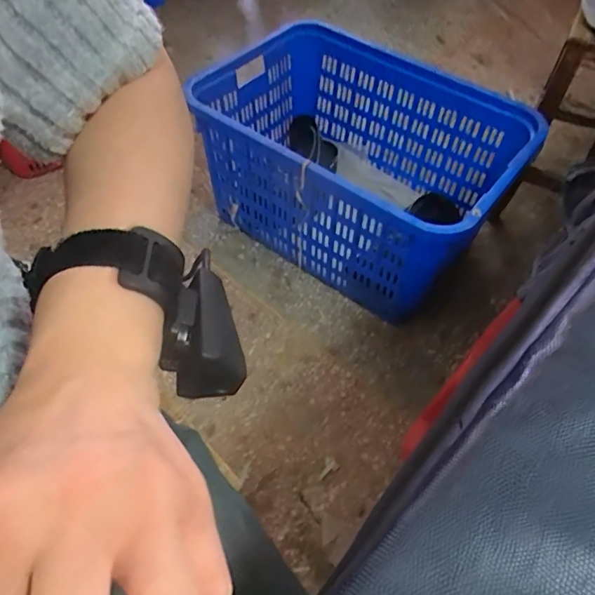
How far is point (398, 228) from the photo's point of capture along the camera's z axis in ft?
2.914

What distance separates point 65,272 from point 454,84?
1.052m

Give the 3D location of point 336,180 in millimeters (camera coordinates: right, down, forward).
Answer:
(69, -208, 919)

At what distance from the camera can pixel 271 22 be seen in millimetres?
1811

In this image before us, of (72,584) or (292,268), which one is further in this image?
(292,268)

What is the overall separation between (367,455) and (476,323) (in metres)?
0.414

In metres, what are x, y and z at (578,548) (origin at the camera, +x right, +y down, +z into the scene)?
(0.109, 0.097, 0.200)

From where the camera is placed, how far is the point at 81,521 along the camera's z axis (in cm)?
13.6

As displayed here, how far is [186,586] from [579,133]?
62.23 inches

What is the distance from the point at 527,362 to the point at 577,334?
0.108 feet

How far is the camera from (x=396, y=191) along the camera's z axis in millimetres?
1322

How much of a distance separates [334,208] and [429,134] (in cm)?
37.0

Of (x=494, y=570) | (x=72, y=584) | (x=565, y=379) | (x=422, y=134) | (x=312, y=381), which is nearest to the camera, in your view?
(x=72, y=584)

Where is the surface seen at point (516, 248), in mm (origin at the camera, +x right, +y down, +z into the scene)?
(543, -122, 1279)

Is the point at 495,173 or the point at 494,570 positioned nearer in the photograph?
the point at 494,570

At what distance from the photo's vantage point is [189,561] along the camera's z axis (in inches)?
5.74

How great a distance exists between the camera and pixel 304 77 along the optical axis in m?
1.294

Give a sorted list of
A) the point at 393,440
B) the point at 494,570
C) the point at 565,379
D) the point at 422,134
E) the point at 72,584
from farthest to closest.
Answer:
the point at 422,134
the point at 393,440
the point at 565,379
the point at 494,570
the point at 72,584

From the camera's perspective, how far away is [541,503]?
209 millimetres

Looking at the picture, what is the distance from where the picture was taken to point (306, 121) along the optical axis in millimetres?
1341

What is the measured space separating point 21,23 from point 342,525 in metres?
0.875

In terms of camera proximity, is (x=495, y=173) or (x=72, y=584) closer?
(x=72, y=584)

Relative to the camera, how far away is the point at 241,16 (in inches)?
75.44
